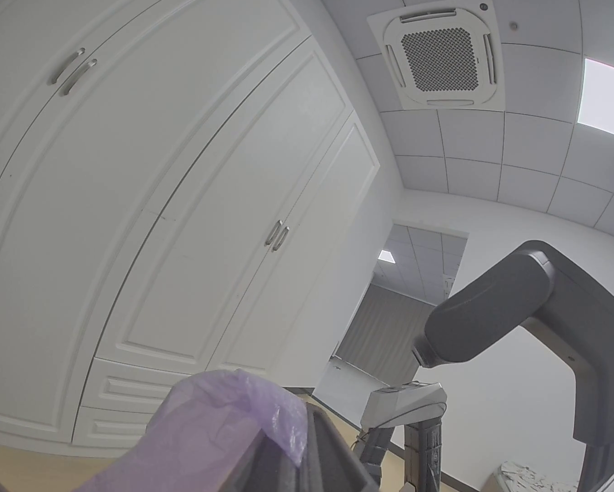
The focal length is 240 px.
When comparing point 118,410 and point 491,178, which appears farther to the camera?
point 491,178

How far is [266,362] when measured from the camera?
984 mm

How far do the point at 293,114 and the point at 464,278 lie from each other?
2246 mm

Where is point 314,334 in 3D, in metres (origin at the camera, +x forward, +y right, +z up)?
(2.225, 0.076, -0.870)

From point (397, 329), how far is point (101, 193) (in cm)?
610.4

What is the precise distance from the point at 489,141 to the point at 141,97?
99.56 inches

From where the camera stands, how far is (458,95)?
159.0cm

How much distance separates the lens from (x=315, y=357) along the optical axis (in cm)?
235.4

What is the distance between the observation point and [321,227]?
1.078m

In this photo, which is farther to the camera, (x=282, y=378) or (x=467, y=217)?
(x=467, y=217)

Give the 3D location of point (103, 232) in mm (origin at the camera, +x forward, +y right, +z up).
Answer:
(462, -492, 52)

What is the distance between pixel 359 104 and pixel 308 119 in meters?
1.449

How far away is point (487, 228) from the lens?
7.336 ft

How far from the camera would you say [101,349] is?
0.470m

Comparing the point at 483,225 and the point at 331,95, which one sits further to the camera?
the point at 483,225

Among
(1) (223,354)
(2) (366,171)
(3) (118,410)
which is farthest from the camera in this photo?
(2) (366,171)

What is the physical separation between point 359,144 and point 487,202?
218.9 centimetres

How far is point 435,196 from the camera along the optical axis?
2797mm

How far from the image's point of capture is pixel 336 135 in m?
1.023

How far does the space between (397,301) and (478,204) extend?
4.055m

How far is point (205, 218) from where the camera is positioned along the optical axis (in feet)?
2.189

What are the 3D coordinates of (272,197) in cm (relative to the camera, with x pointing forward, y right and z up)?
(84.0, -12.4, 17.4)

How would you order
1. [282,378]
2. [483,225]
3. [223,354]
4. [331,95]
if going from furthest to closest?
[483,225] > [282,378] > [331,95] > [223,354]
